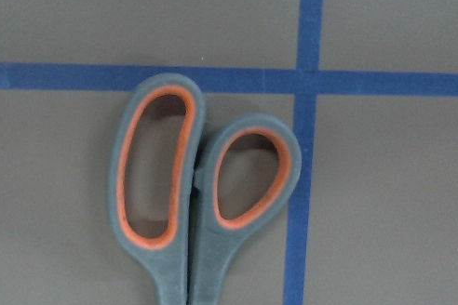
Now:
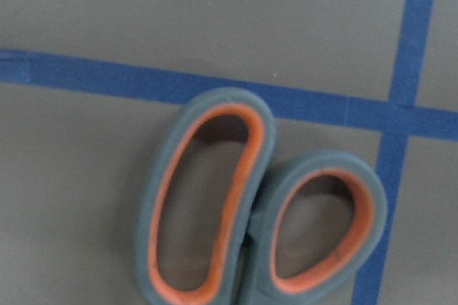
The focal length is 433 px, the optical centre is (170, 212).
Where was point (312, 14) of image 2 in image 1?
[225, 6]
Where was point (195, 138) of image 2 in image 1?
[145, 116]
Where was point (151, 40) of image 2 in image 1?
[100, 42]
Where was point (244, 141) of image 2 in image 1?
[184, 115]
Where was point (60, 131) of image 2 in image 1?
[37, 123]
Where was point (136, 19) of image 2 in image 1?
[86, 28]
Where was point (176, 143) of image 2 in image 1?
[130, 122]
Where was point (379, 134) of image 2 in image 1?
[292, 96]
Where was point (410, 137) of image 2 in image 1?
[317, 95]
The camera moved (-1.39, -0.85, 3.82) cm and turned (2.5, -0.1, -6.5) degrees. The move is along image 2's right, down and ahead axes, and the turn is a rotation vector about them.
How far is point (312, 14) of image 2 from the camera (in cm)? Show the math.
Same point in image 1: (225, 6)
Lens distortion: small
With the camera's turn undone = (225, 6) rotated by (-2.5, 0.1, 6.5) degrees = (246, 36)
Disparity in x = 246 − 312 = -66 px
Pixels from centre = 246 − 170 = 76 px
Depth = (focal length × move right − pixels from centre × move ahead) / disparity = (433 × (-1.39) − 76 × 3.82) / (-66) = (-601.87 − 290.32) / (-66) = -892.19 / (-66) = 13.5 cm
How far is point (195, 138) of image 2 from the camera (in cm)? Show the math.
Same point in image 1: (145, 116)
Lens distortion: small
With the camera's turn undone = (145, 116) rotated by (-2.5, 0.1, 6.5) degrees = (156, 133)
Disparity in x = 156 − 195 = -39 px
Pixels from centre = 156 − 170 = -14 px
Depth = (focal length × move right − pixels from centre × move ahead) / disparity = (433 × (-1.39) − (-14) × 3.82) / (-39) = (-601.87 − (-53.48)) / (-39) = -548.39 / (-39) = 14.1 cm
